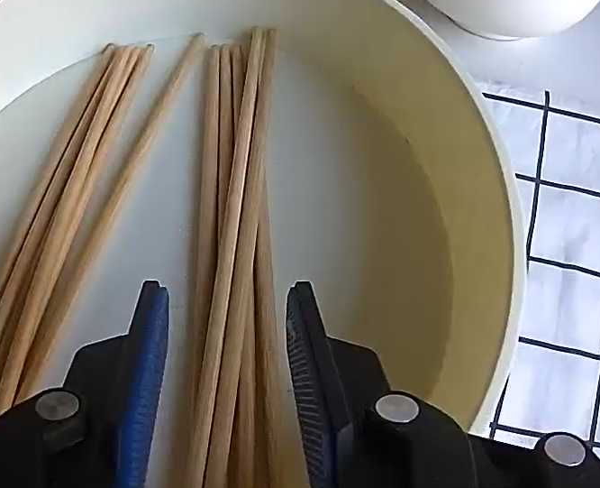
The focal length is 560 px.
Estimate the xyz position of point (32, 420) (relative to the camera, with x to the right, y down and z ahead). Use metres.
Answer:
(-0.039, 0.027, 0.073)

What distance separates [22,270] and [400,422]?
20.0 centimetres

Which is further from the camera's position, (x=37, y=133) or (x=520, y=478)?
(x=37, y=133)

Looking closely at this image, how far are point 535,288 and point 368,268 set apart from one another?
8.3 centimetres

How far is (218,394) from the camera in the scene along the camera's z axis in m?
0.20

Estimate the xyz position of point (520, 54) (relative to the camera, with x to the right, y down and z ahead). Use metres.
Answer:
(0.133, -0.107, 0.296)

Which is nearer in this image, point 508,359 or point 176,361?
point 508,359

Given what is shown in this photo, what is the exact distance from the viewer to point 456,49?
300 mm

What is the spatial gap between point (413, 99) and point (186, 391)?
150 millimetres

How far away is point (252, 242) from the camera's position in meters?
0.22

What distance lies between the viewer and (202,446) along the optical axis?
0.19 m

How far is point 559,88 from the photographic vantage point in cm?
28.5

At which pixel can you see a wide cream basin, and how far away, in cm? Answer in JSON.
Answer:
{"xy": [493, 191], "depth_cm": 17.9}

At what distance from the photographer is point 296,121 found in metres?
0.25

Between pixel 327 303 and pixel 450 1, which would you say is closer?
pixel 327 303

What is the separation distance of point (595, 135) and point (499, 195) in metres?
0.12

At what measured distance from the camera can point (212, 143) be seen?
24.5cm

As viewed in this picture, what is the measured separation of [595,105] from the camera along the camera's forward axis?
0.25 metres
